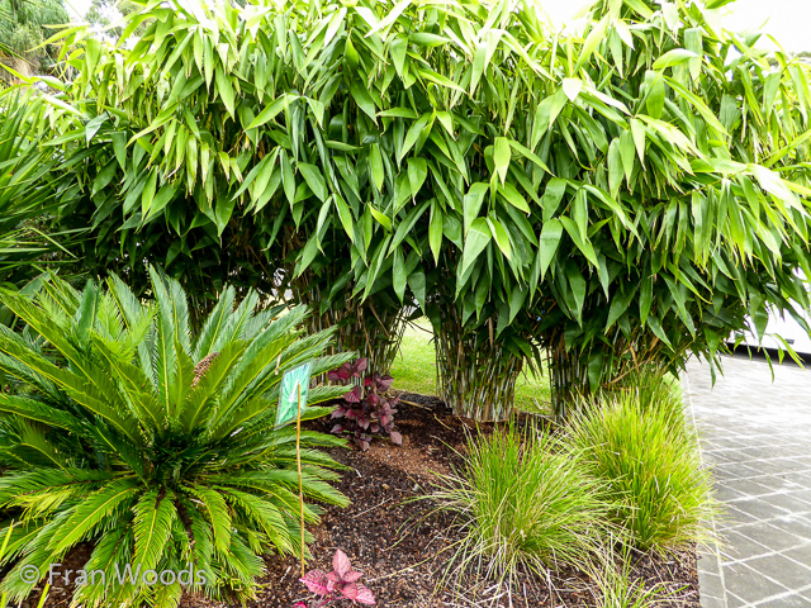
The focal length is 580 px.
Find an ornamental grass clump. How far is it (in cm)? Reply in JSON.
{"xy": [523, 507], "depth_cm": 212.8}
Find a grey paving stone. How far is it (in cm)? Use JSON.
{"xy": [768, 536], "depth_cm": 273.2}
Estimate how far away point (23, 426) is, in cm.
178.5
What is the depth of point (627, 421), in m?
2.538
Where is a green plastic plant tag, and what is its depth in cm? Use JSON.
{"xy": [293, 394], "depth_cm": 179.8}
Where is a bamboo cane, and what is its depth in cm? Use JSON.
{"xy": [298, 461], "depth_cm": 184.1}
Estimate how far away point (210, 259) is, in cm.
301.8
